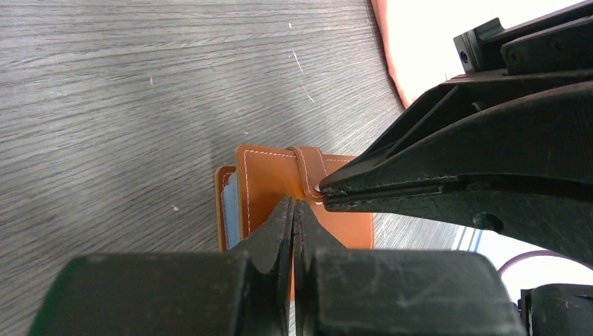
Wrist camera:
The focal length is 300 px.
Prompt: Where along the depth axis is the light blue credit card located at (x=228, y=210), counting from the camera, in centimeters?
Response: 14.2 cm

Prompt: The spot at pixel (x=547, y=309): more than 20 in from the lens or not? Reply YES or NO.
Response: NO

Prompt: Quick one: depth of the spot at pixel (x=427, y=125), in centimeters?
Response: 13.1 cm

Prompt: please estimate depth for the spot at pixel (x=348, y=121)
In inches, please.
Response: 9.7 in

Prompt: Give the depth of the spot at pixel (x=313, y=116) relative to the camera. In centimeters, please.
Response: 21.3 cm

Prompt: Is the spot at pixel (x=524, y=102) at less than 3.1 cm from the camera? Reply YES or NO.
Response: NO

